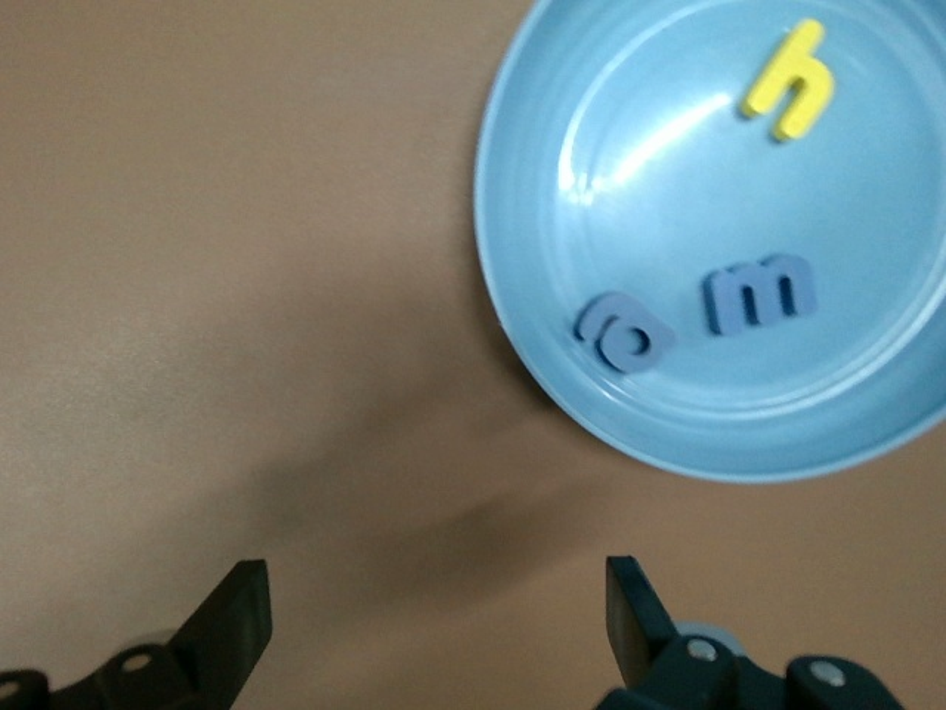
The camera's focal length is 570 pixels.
sideways offset the blue plate @ (532, 320) vs gripper
I need it in meters. No need to be exact. Tell me briefly. Roughly 0.03m to the right for the blue plate @ (532, 320).
Tell me how much farther the gripper must advance to line up with the blue plate @ (532, 320). I need it in meters. No need to be exact. Tell me briefly. Approx. 0.05m.
